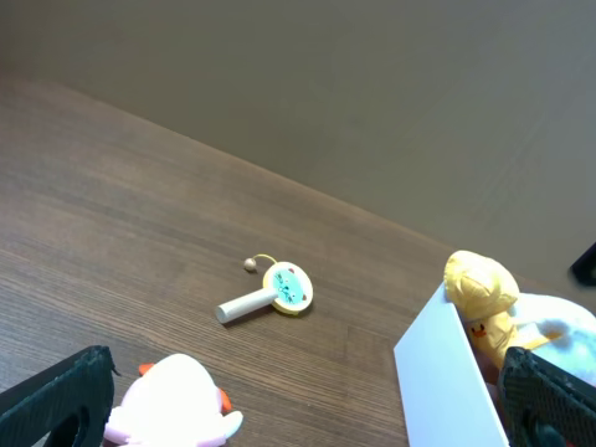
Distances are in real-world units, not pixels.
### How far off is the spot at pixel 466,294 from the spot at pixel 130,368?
About 240 millimeters

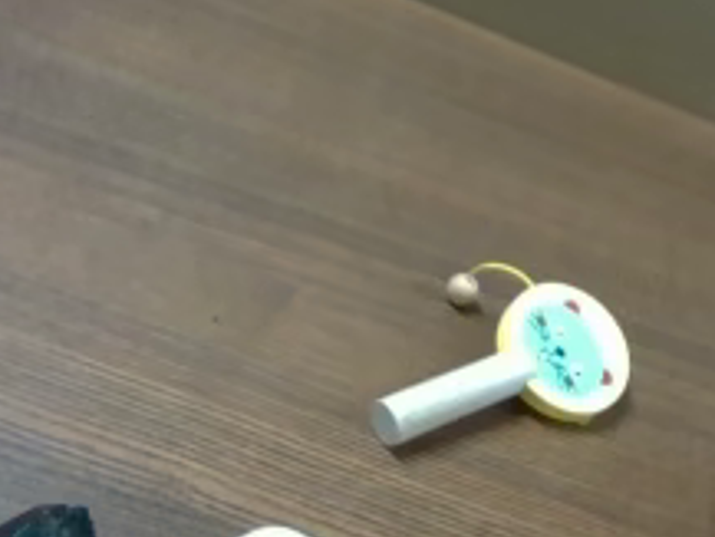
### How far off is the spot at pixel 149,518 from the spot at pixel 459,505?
About 86 millimeters

